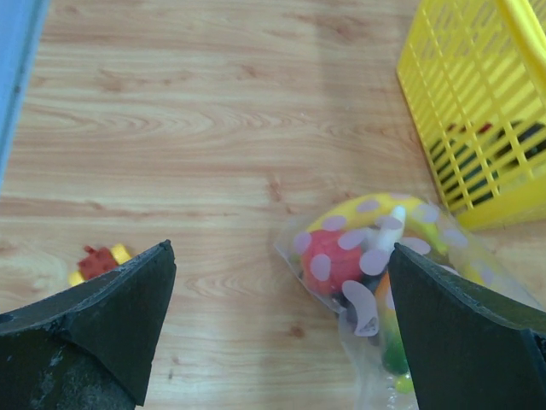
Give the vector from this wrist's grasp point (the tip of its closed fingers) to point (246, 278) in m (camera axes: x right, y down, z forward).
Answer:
(-0.033, 0.065, 0.269)

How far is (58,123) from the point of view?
18.46 inches

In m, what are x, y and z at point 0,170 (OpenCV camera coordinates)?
(-0.325, -0.041, 0.447)

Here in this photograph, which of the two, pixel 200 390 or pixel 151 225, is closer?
pixel 200 390

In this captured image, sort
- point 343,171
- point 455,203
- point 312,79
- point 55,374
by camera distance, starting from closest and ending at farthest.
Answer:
point 55,374
point 455,203
point 343,171
point 312,79

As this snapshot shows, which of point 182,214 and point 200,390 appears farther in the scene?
point 182,214

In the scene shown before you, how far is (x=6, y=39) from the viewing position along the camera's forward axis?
50.9cm

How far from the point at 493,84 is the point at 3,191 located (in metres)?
0.53

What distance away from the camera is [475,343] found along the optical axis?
0.08 metres

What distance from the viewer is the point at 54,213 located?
42.9 centimetres

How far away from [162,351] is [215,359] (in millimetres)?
56

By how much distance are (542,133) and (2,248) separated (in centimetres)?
53.4

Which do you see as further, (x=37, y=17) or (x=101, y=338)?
(x=37, y=17)

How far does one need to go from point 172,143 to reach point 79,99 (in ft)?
0.45

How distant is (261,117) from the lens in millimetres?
493

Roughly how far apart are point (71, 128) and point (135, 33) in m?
0.17

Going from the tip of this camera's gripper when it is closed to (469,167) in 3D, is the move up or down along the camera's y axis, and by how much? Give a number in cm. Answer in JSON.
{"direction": "up", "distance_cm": 5.8}

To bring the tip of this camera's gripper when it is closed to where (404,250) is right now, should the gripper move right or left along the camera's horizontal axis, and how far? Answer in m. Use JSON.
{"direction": "right", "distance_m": 0.045}

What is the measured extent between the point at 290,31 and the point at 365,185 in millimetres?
264

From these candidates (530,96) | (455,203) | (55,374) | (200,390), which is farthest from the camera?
(455,203)

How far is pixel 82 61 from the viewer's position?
50.4 centimetres

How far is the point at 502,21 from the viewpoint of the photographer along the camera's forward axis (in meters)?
0.28

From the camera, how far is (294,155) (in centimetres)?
47.6

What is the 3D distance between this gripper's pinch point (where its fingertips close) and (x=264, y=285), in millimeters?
278

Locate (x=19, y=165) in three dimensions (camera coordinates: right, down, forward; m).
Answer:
(-0.303, -0.047, 0.447)

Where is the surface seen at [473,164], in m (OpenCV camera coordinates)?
(0.208, -0.042, 0.375)

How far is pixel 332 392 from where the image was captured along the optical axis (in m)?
0.38
